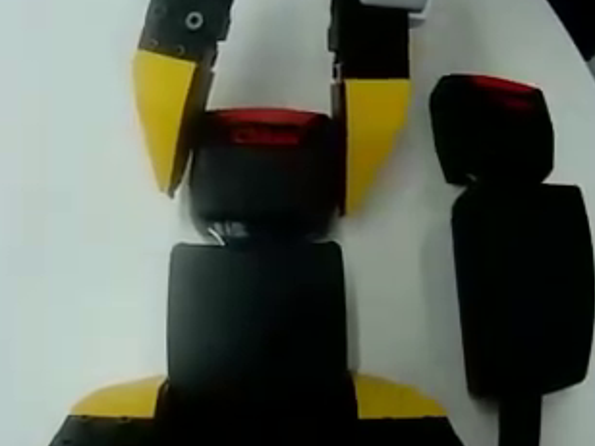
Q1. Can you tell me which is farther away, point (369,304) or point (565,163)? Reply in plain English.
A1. I'd go with point (565,163).

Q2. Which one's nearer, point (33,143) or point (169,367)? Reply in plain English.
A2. Point (169,367).

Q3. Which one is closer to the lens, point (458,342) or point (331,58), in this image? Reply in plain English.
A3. I'd say point (458,342).

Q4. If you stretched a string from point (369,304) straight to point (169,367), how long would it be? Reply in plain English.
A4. ~74 mm

